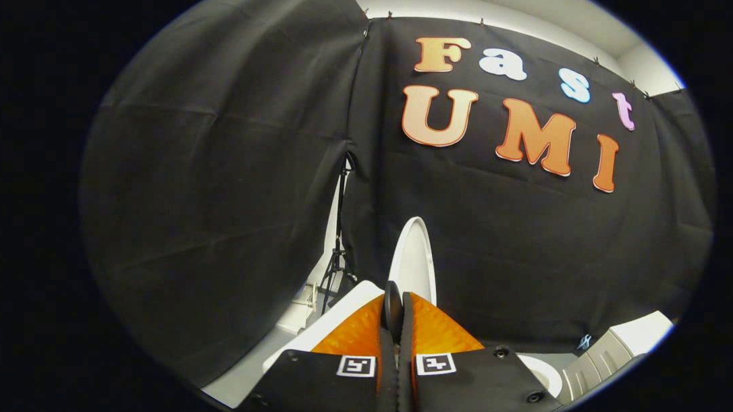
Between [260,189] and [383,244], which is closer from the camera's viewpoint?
[260,189]

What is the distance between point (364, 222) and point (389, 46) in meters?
1.180

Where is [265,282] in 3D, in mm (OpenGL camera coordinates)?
(-412, -343, -769)

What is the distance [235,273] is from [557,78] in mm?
1726

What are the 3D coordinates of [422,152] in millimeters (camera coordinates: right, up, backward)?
(246, 278, -949)

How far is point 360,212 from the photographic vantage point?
1183mm

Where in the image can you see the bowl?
(545, 373)

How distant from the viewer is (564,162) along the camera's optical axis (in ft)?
2.179

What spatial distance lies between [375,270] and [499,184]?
84.9cm

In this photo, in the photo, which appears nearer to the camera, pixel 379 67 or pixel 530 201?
pixel 530 201

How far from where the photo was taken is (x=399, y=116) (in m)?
0.982

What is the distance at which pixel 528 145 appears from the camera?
73.0 centimetres

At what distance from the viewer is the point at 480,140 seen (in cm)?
82.1

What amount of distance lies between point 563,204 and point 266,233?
124.6 centimetres

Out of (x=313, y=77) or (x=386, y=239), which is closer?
(x=313, y=77)

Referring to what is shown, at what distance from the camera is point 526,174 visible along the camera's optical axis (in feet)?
2.468

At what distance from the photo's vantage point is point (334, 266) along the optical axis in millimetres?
1244

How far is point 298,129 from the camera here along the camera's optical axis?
803 millimetres

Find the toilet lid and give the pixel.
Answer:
(416, 261)
